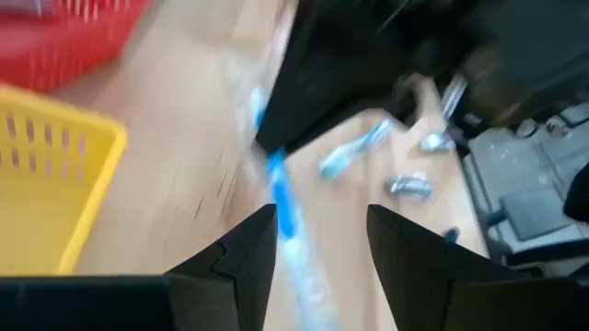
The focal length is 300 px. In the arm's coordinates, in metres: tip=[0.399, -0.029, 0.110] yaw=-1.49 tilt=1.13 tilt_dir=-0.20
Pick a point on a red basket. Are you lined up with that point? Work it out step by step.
Red basket: at (51, 49)
Going straight down, the gripper lands at: (221, 301)
Error right in the picture ≈ -0.133 m
Error up in the picture ≈ 0.100 m
Picture right, in the arm's axes = (cos(yaw), sin(yaw)) = (cos(-1.49), sin(-1.49)) = (0.081, -0.997)
Picture up, in the arm's axes = (-sin(yaw), cos(yaw)) = (0.997, 0.081)
Move = error right * picture right + error up * picture up = -0.133 * (0.081, -0.997) + 0.100 * (0.997, 0.081) = (0.089, 0.141) m
Target = tip + move = (0.399, -0.029) + (0.089, 0.141) = (0.488, 0.112) m
Distance to move = sqrt(0.089^2 + 0.141^2) = 0.167 m
Lined up (within 0.02 m)? 0.167 >= 0.02, so no
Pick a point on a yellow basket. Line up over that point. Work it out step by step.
Yellow basket: at (62, 143)
Going straight down, the gripper lands at: (221, 301)
Error right in the picture ≈ -0.105 m
Error up in the picture ≈ 0.048 m
Picture right, in the arm's axes = (cos(yaw), sin(yaw)) = (cos(-1.49), sin(-1.49)) = (0.081, -0.997)
Picture up, in the arm's axes = (-sin(yaw), cos(yaw)) = (0.997, 0.081)
Move = error right * picture right + error up * picture up = -0.105 * (0.081, -0.997) + 0.048 * (0.997, 0.081) = (0.039, 0.109) m
Target = tip + move = (0.399, -0.029) + (0.039, 0.109) = (0.438, 0.080) m
Distance to move = sqrt(0.039^2 + 0.109^2) = 0.116 m
Lined up already (within 0.02 m)? 0.116 >= 0.02, so no
